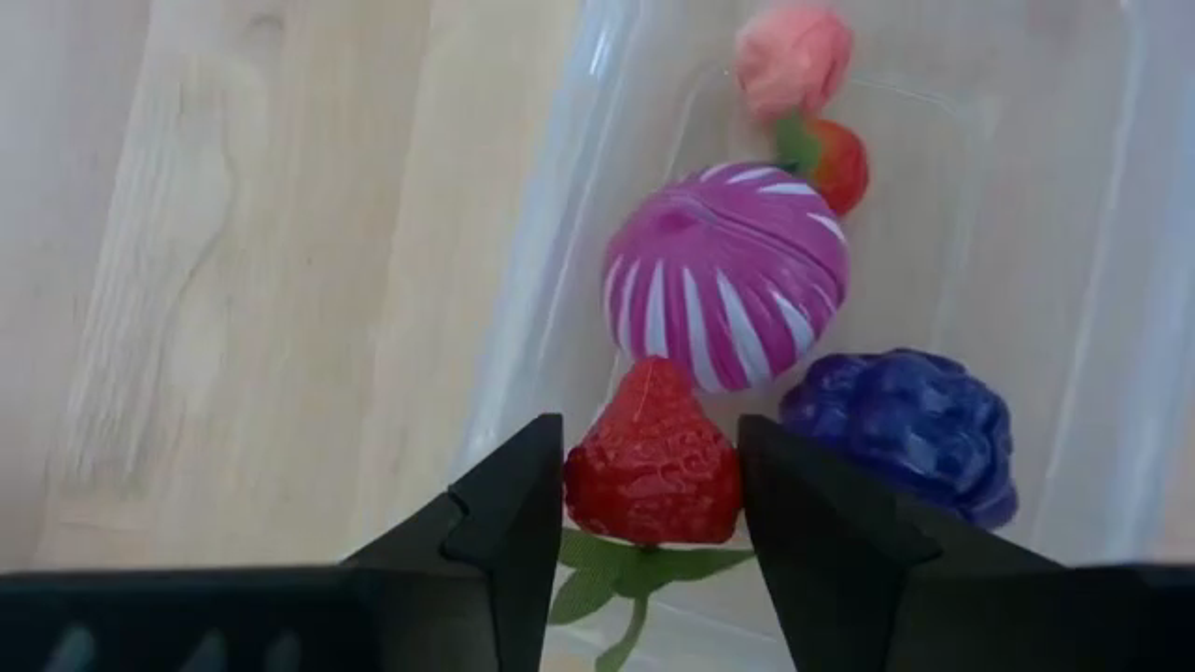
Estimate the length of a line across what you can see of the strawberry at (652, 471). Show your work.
Real size ≈ 3.3 cm
Edge pixels: (652, 359), (652, 546)
Size in pixels = 546 - 359 = 187 px
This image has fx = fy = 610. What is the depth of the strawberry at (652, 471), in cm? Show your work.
Depth = focal length × real size / size in pixels = 610 × 3.3 / 187 = 10.8 cm
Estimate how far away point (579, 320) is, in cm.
16.7
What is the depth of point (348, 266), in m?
0.175
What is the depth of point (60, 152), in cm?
18.7
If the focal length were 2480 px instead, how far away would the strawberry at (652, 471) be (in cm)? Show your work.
Depth = focal length × real size / size in pixels = 2480 × 3.3 / 187 = 43.8 cm
